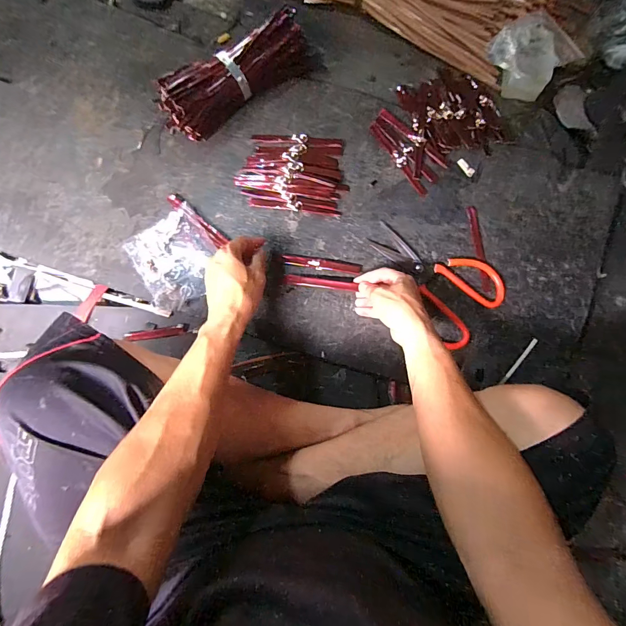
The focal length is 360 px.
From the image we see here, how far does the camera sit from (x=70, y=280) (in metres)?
0.59

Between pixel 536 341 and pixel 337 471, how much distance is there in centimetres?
36.1

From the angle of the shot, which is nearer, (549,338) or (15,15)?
(549,338)

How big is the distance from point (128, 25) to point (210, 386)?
621 mm

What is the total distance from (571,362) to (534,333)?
0.07 m

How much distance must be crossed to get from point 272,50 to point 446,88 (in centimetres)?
28.8

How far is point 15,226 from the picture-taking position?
1.873 ft

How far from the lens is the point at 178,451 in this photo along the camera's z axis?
334mm

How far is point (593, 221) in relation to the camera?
0.54 metres

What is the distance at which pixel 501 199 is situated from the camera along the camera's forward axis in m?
0.55

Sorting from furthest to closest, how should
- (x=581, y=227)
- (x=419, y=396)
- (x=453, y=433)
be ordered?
(x=581, y=227) > (x=419, y=396) > (x=453, y=433)

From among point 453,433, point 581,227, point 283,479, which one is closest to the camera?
point 453,433

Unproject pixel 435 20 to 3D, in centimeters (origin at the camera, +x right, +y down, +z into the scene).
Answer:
(21.1, -50.4, 60.3)

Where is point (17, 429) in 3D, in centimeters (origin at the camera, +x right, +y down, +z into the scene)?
(-26.4, 10.4, 34.6)

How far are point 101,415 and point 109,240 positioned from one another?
311 millimetres

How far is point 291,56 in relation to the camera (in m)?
0.56

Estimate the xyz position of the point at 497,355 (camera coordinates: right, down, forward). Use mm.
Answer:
(282, 65, 541)

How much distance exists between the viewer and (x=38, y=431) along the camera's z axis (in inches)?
13.51

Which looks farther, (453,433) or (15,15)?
(15,15)

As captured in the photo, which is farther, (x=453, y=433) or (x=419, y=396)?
(x=419, y=396)

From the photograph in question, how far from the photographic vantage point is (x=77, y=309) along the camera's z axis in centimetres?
56.5

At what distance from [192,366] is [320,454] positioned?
195 mm

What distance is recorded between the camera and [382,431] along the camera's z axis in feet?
1.44
